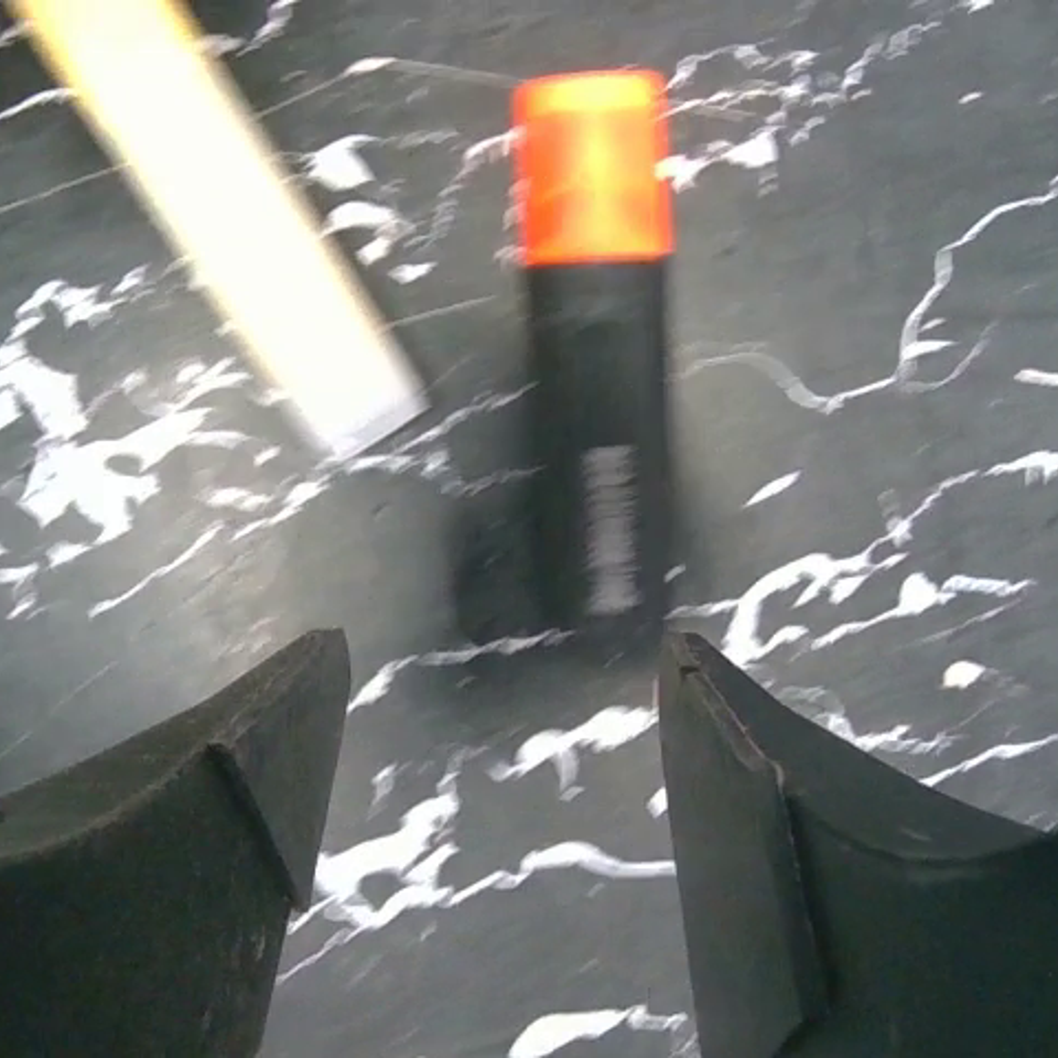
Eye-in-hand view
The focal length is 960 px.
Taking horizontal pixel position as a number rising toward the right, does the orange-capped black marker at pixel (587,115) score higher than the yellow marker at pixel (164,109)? yes
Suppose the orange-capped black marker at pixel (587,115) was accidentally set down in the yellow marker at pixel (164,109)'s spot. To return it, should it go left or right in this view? right
